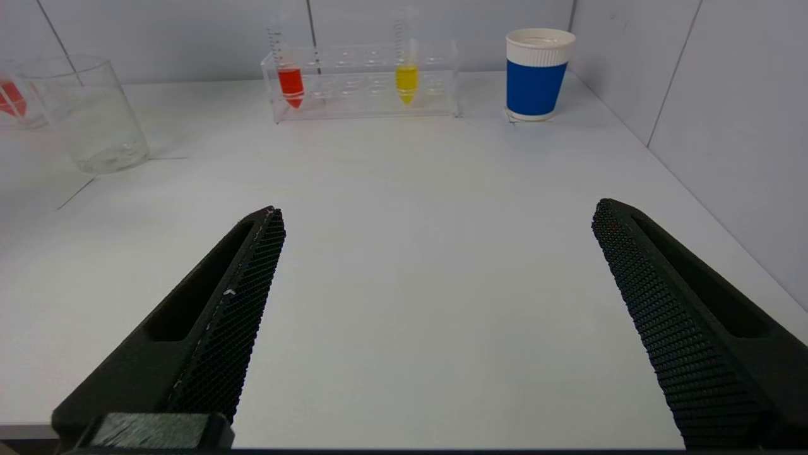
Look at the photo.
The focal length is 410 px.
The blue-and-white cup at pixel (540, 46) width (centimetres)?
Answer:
about 6.3 centimetres
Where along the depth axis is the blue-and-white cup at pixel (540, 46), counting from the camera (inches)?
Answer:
about 17.4 inches
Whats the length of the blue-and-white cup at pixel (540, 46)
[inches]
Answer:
about 4.2 inches
